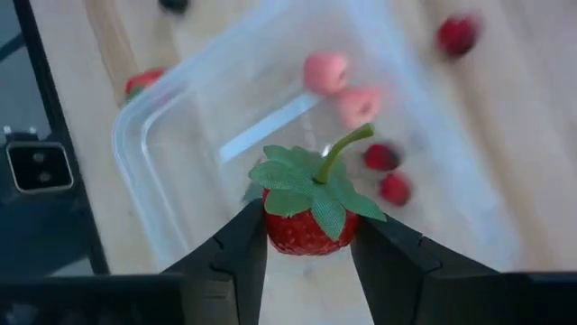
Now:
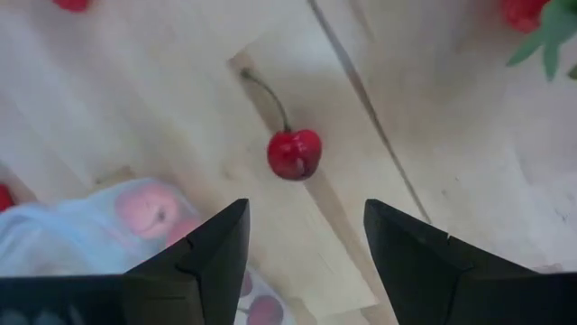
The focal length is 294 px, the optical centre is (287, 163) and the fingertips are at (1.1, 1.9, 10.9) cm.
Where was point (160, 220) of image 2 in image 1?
[340, 79]
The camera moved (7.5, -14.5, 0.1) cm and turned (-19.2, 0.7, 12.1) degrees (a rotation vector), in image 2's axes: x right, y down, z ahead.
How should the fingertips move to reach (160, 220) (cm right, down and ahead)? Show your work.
Match in image 1: (340, 79)
Lens distortion: small
With the camera's turn undone = (340, 79) rotated by (19.2, -0.7, -12.1) degrees = (312, -54)
Disparity in y = -54 − 220 = -274 px
Pixels from centre = -54 − 163 = -217 px
Depth = (focal length × move down − pixels from centre × move ahead) ÷ disparity = (294 × (-14.5) − (-217) × 0.1) ÷ (-274) = (-4263 − (-21.7)) ÷ (-274) = -4241.3 ÷ (-274) = 15.5 cm
Right of the camera = (x − centre x) × depth ÷ focal length = (160 − 287) × 15.5 ÷ 294 = -6.7 cm
Down from the camera = (y − centre y) × depth ÷ focal length = (220 − 163) × 15.5 ÷ 294 = 3.0 cm
Offset = (right, down, depth) − fingertips = (-6.7, 3.0, 15.5) − (1.1, 1.9, 10.9) = (-7.8, 1.1, 4.6) cm
Would closing now pinch that exact spot? no
